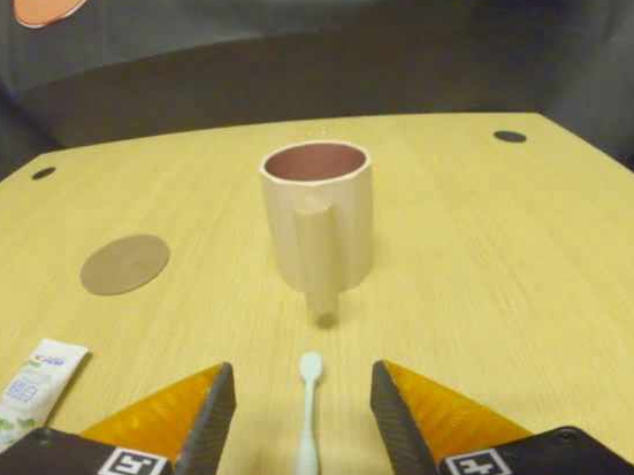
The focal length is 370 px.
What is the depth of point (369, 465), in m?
0.14
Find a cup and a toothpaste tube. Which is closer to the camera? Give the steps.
Cup: at (302, 196), depth ≈ 21.2 cm
Toothpaste tube: at (36, 388), depth ≈ 16.3 cm
Comparison: 16.3 < 21.2
Answer: toothpaste tube
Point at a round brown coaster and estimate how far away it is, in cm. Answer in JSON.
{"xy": [128, 261], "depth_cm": 31.2}
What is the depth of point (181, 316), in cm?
24.8
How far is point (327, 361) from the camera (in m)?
0.20
